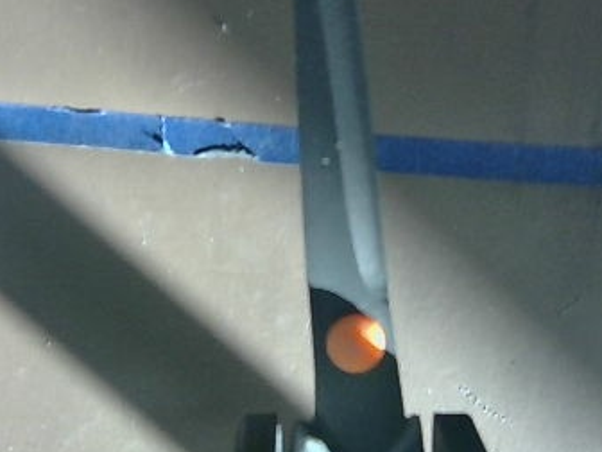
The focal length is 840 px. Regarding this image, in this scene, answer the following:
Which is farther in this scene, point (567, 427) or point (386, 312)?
point (567, 427)

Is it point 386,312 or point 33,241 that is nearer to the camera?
point 386,312

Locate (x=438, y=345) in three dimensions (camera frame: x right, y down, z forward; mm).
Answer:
(38, 33, 234)

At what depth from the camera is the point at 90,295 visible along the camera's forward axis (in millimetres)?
236

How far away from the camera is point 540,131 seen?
8.87 inches

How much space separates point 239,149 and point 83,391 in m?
0.08

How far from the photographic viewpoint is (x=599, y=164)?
0.740ft

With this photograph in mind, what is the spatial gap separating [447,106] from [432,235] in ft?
0.12

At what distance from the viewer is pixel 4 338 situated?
0.784 feet

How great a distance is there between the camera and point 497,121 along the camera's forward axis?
225mm

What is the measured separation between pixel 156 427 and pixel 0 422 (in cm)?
4.6

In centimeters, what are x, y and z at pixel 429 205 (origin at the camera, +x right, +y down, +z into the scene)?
(3.5, -0.6, 22.9)

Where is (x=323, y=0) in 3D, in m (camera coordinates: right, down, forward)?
(0.004, -0.035, 0.134)

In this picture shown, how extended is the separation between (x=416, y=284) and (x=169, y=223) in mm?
71

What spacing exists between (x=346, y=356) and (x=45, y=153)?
0.13m

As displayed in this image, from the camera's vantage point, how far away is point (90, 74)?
0.23 m

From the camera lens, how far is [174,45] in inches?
8.91

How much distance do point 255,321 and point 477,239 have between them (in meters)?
0.07

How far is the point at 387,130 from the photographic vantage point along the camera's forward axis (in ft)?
0.74

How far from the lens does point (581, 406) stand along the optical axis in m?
0.23
